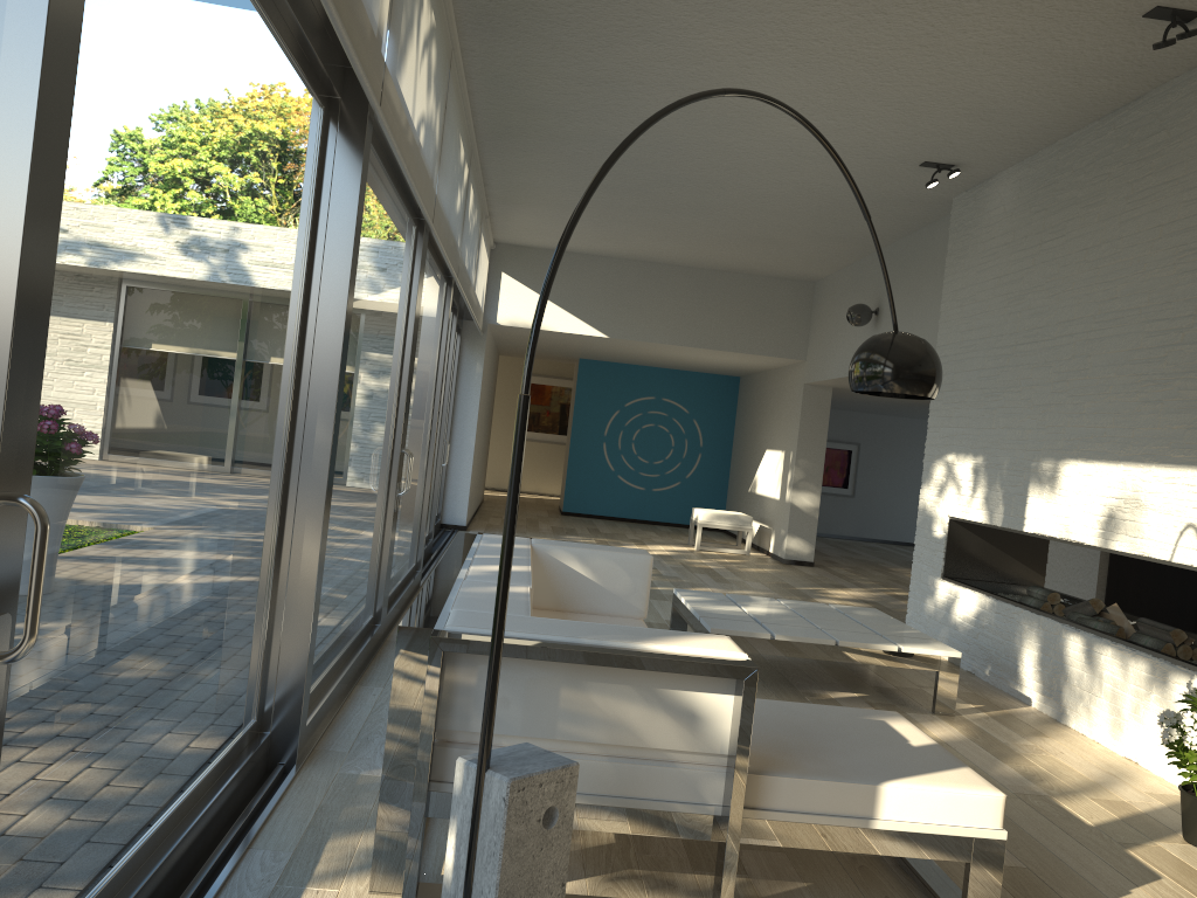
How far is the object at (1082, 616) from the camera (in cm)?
540.8
